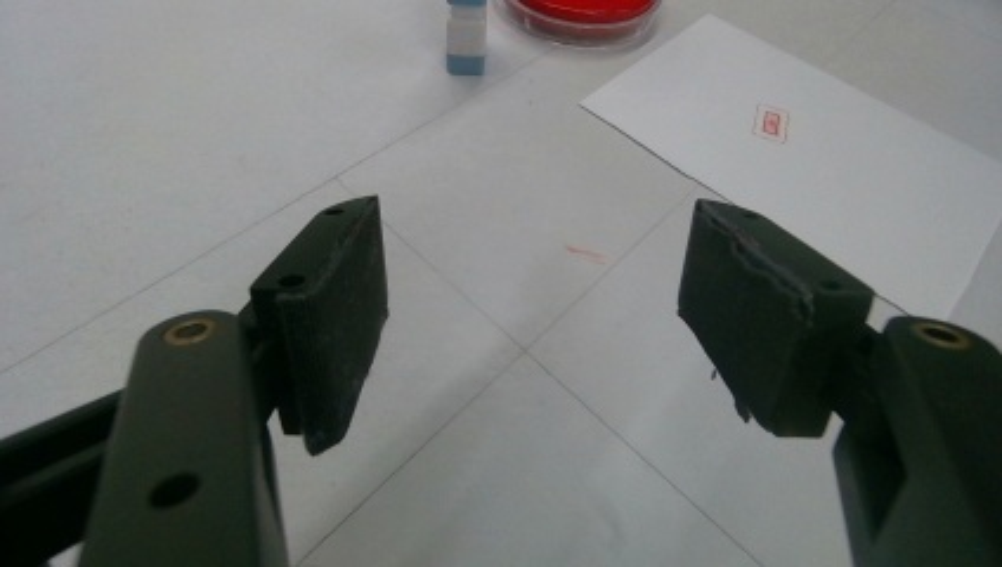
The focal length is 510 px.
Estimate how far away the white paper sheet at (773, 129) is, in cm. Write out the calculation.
Real size ≈ 14.9 cm
Endpoints: (651, 56), (982, 254)
Size in the image = √((982 − 651)² + (254 − 56)²) = 386 px
Depth = focal length × real size / size in the image = 510 × 14.9 / 386 = 19.7 cm
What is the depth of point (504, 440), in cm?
13.5
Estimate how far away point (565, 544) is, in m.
0.123
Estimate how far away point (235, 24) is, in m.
0.222
